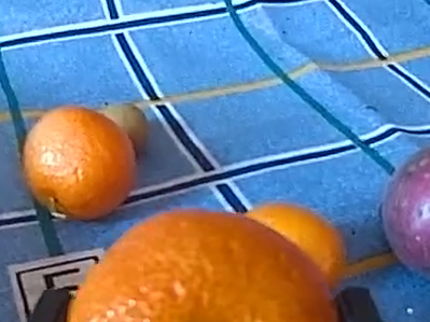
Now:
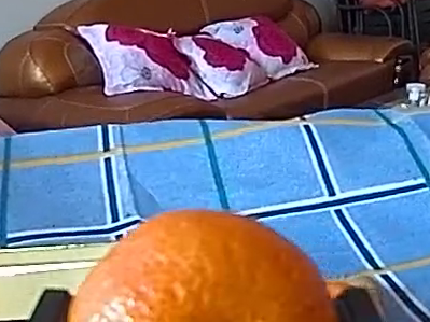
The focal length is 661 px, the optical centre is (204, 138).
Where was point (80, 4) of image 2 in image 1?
out of view
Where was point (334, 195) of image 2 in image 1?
[116, 18]
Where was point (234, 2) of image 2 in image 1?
out of view
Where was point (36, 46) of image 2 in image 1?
out of view
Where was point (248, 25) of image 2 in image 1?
out of view
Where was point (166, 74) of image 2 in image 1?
out of view
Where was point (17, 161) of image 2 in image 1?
out of view
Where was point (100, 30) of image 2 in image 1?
out of view
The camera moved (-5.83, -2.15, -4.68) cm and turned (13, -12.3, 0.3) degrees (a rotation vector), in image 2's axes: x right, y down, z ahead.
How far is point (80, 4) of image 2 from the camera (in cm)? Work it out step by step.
Match in image 1: out of view, so can't triangulate
Depth ≈ 291.0 cm
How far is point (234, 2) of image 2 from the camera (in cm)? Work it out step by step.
Match in image 1: out of view, so can't triangulate
Depth ≈ 345.6 cm
